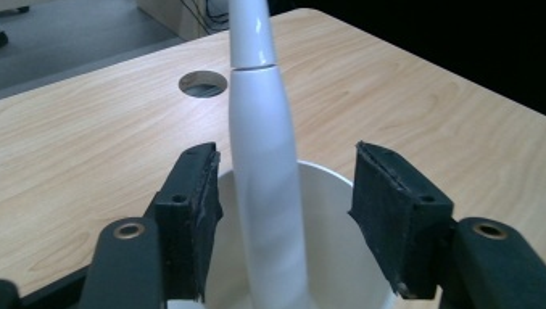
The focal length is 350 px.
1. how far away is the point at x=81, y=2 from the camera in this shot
About 69.6 inches from the camera.
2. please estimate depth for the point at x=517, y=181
11.7 inches from the camera.
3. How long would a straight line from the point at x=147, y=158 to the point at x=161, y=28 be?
Roughly 62.4 inches in a straight line.
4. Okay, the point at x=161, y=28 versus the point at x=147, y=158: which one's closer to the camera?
The point at x=147, y=158, I think.
